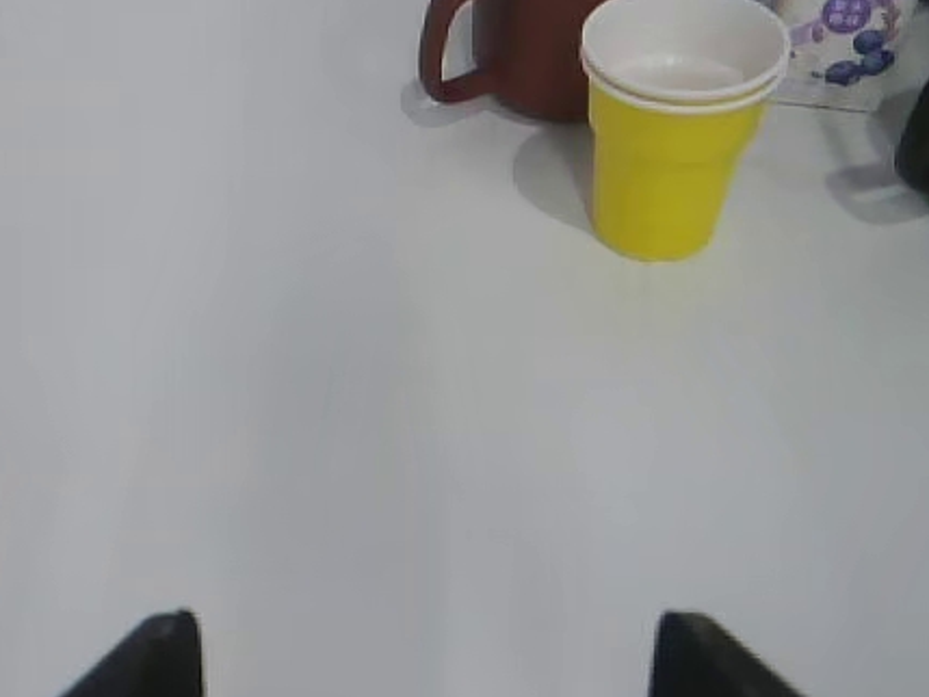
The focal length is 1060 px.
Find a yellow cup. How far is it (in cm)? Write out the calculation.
Location: (678, 109)
Opposite edges: (590, 122), (759, 122)
Size in the image = 759 - 590 = 169 px
Physical size ≈ 5.8 cm
Distance = focal length * physical size / size in the image = 1060 * 5.8 / 169 = 36.4 cm
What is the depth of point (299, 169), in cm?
46.9
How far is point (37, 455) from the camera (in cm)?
36.7
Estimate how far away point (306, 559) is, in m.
0.33
